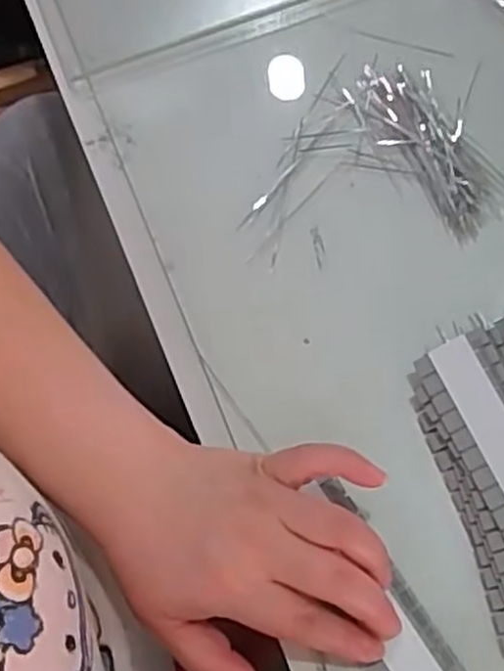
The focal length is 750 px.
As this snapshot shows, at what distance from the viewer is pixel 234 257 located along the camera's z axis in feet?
1.395

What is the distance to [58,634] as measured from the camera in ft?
0.924

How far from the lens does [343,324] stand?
403 millimetres

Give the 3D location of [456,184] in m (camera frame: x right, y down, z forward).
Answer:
(0.117, -0.083, 0.425)

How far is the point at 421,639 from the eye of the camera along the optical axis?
0.336 meters

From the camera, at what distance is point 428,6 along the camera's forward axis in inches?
18.29

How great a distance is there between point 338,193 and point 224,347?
0.359ft

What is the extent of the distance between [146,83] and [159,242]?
109 millimetres

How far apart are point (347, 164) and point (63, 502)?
0.242 metres

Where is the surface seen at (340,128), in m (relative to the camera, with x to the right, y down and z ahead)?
(0.053, -0.117, 0.448)

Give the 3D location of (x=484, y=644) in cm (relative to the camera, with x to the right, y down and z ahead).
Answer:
(11.1, 14.7, 33.4)

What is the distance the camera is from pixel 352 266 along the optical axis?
41.4 cm

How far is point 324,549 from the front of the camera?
318 millimetres

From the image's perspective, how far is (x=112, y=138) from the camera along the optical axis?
1.532ft

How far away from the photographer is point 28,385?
1.135ft

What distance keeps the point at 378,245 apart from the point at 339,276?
0.028 meters
